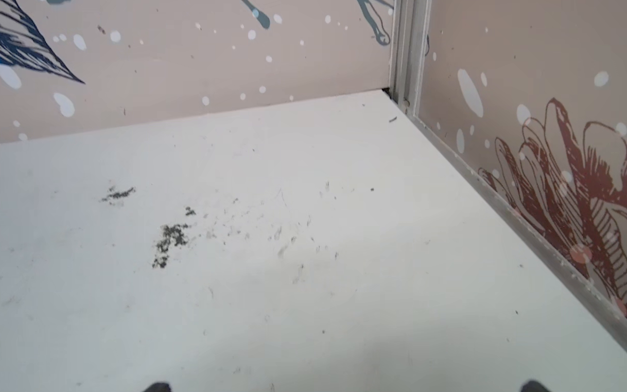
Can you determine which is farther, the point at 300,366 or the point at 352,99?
the point at 352,99

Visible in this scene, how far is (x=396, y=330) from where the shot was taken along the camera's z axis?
0.745 feet

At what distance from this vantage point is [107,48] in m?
0.445

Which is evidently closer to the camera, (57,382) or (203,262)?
(57,382)

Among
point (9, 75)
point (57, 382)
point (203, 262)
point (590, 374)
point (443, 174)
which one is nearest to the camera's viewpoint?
point (590, 374)

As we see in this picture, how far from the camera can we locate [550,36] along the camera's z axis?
0.274m

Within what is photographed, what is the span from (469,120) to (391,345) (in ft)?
0.969

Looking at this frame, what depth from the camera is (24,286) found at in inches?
10.94

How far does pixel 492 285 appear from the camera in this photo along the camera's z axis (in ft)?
0.807

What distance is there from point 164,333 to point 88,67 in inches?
14.08

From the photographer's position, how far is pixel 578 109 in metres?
0.263

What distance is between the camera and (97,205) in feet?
1.135

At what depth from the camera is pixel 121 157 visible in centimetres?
40.6

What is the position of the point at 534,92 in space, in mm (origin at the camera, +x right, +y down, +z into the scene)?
(205, -89, 303)

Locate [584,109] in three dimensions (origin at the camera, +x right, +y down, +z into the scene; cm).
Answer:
(21.7, -6.4, 25.8)

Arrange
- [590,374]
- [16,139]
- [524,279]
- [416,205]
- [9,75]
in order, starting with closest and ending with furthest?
[590,374]
[524,279]
[416,205]
[9,75]
[16,139]

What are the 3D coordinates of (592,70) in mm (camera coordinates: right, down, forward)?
(212, -89, 245)

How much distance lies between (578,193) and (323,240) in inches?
8.78

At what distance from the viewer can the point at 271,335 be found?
232mm

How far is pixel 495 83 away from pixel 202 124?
13.69 inches

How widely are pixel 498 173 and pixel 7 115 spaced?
0.586m

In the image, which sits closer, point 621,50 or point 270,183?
point 621,50

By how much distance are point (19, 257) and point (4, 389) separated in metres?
0.114
